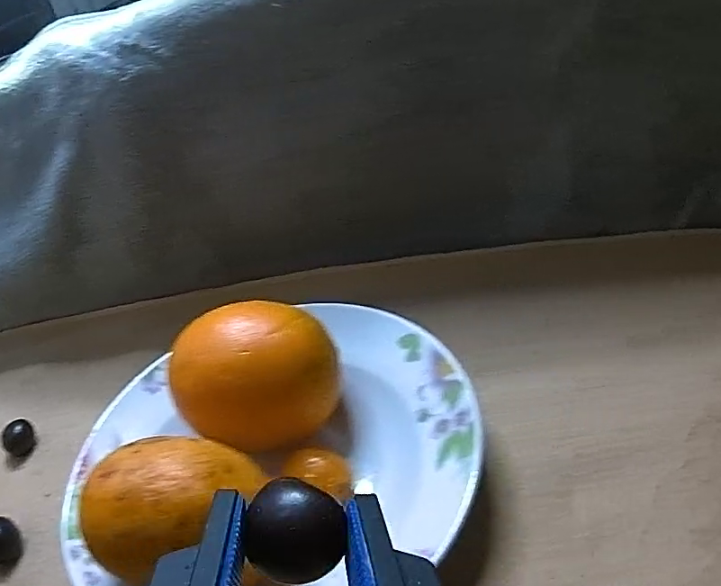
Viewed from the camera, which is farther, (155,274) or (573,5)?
(155,274)

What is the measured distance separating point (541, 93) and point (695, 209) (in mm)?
114

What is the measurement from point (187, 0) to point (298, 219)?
13.3 cm

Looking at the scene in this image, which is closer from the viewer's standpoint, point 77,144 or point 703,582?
point 703,582

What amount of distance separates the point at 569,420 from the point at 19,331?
1.224 ft

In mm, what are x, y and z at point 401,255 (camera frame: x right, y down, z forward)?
(23, -22, 314)

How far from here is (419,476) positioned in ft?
0.65

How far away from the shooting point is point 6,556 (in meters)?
0.21

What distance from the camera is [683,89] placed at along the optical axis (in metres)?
0.23

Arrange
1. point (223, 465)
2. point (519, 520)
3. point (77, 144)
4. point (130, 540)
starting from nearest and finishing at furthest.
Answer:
point (130, 540), point (223, 465), point (519, 520), point (77, 144)

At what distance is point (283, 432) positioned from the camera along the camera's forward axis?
216mm

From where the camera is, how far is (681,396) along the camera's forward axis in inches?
8.33

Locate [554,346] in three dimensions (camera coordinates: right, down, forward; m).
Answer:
(0.093, 0.023, 0.251)

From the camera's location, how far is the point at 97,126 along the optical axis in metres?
0.26

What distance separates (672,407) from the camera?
8.23 inches

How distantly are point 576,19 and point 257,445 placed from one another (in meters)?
0.24

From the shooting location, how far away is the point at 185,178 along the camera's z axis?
283mm

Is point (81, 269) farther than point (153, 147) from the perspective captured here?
Yes

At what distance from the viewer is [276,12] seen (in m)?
0.24

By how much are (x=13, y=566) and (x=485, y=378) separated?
253 mm

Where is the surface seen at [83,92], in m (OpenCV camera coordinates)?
(-0.142, -0.112, 0.256)

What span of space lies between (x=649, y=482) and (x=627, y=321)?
88 millimetres

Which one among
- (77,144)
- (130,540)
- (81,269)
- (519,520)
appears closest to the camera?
(130,540)
